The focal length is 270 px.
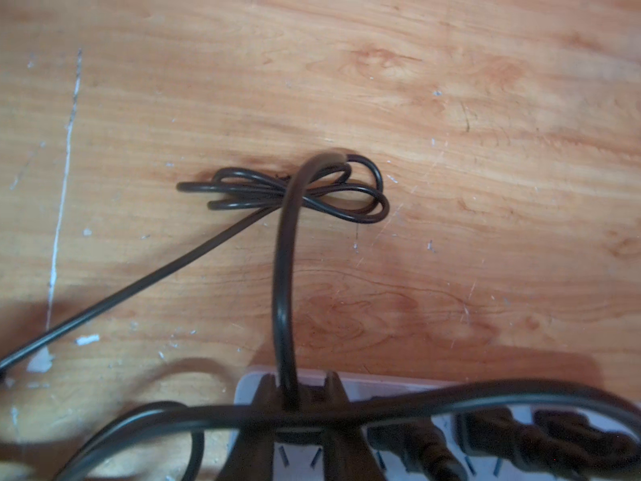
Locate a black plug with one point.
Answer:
[299, 435]

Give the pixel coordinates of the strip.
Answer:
(374, 385)

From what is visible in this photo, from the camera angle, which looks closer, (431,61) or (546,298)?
(546,298)

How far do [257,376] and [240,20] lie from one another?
0.757 ft

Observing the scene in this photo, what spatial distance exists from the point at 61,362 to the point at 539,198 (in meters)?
0.321

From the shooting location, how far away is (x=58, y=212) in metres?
0.138

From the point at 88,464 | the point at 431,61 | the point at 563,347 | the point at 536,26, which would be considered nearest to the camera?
the point at 88,464

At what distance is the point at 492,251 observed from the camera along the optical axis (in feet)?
0.646

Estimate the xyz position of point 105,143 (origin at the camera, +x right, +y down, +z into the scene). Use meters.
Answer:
(-0.131, -0.055, 0.152)

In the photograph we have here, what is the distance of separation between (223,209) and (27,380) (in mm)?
119

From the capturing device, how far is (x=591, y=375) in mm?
189

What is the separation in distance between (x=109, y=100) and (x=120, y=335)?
135 millimetres

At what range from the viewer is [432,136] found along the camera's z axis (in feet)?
0.692

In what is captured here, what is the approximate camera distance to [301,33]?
0.680 feet

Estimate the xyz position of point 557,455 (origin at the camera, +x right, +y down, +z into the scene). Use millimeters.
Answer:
(85, 72, 106)

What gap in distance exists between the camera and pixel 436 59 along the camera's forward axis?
233 millimetres

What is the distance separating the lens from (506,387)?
3.98 inches

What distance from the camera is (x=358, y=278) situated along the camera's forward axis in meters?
0.169

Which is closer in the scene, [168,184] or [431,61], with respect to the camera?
[168,184]
